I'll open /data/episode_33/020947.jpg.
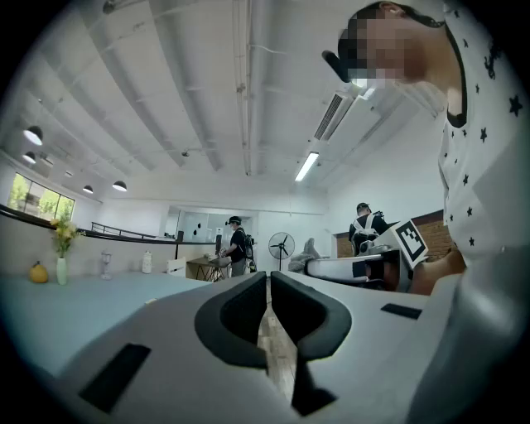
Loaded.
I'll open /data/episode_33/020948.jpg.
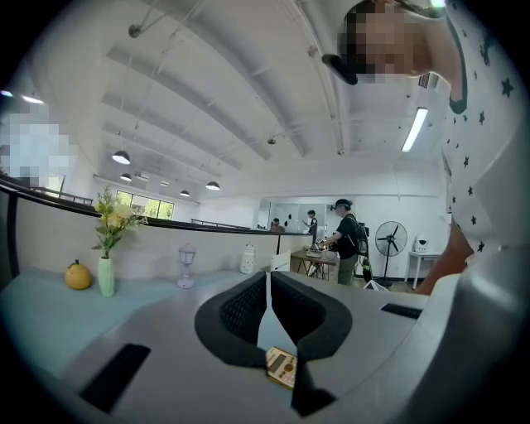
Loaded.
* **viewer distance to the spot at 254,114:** 2.1 m
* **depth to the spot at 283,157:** 3.4 m
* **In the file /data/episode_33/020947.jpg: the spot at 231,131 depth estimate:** 2.3 m
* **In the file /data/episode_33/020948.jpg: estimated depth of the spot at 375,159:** 2.5 m
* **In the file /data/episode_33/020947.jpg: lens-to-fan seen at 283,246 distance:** 3.3 m
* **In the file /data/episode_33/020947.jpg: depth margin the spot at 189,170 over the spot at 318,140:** 1.3 m
